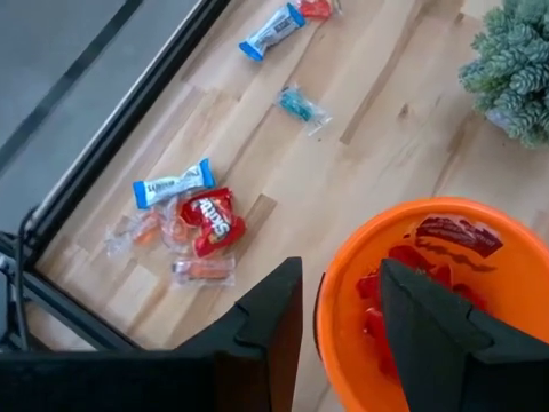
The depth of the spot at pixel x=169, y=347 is 38.8 cm.
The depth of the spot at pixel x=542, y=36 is 28.4 cm.
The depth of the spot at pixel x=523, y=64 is 28.6 cm.
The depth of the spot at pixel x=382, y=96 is 42.1 cm.
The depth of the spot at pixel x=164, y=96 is 47.6 cm.
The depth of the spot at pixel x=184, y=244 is 40.3 cm.
